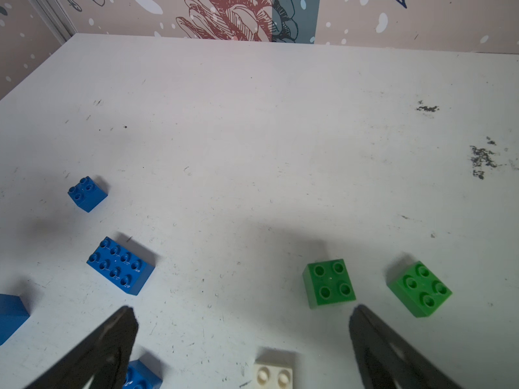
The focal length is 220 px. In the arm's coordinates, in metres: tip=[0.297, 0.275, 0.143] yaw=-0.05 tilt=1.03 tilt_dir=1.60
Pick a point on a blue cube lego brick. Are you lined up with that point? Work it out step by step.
Blue cube lego brick: at (144, 376)
Where the gripper would land if lowered straight down: (262, 329)
Error right in the picture: about -0.100 m
Error up in the picture: about -0.033 m
Picture right, in the arm's axes = (cos(yaw), sin(yaw)) = (cos(-0.05), sin(-0.05)) = (0.999, -0.050)
Picture up, in the arm's axes = (-sin(yaw), cos(yaw)) = (0.050, 0.999)
Move = error right * picture right + error up * picture up = -0.100 * (0.999, -0.050) + (-0.033) * (0.050, 0.999) = (-0.102, -0.028) m
Target = tip + move = (0.297, 0.275) + (-0.102, -0.028) = (0.195, 0.247) m
Length of the move = sqrt((-0.102)^2 + (-0.028)^2) = 0.106 m
Lined up (within 0.02 m)? 0.106 >= 0.02, so no
